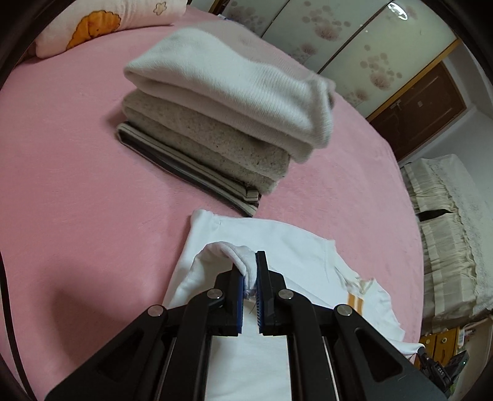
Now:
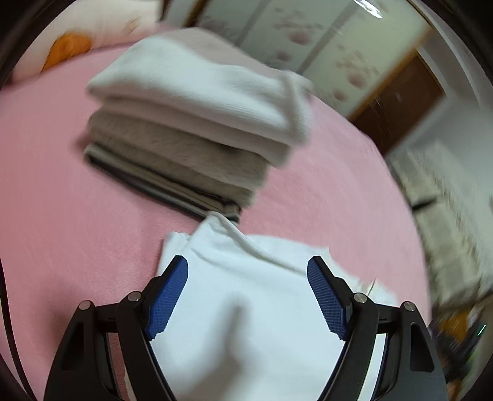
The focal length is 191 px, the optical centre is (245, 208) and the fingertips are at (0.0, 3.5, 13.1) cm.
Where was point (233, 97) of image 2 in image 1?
[266, 96]
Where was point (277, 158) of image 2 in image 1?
[299, 154]
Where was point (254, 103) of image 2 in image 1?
[284, 104]
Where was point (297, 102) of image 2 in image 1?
[322, 107]
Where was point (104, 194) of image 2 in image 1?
[135, 171]
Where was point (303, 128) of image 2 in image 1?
[325, 131]
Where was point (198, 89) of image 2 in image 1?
[235, 85]
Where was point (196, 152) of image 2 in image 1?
[227, 140]
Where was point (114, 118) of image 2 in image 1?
[149, 101]
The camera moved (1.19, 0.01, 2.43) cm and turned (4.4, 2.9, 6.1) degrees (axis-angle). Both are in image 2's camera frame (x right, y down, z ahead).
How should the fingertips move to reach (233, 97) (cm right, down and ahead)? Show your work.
Match in image 1: (266, 96)
Lens distortion: too large to triangulate
Estimated depth: about 15.5 cm
Right of the camera: about -1.1 cm
Down from the camera: about -10.3 cm
Offset = (right, down, depth) - fingertips = (-1.1, -10.3, 15.5) - (0.0, 3.5, 13.1) = (-1.1, -13.8, 2.4) cm
Between the fingers? no
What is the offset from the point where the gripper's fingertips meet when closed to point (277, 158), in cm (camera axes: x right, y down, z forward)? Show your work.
Match in image 1: (299, 154)
Lens distortion: small
Without the rotation = (299, 154) rotated by (-4.4, -2.9, -6.1) degrees = (283, 165)
Parallax in y = 165 - 158 = 7 px, too small to triangulate
Estimated depth: about 18.7 cm
Right of the camera: about 3.2 cm
Down from the camera: about -5.2 cm
Offset = (right, down, depth) - fingertips = (3.2, -5.2, 18.7) - (0.0, 3.5, 13.1) = (3.2, -8.7, 5.6) cm
Between the fingers? no
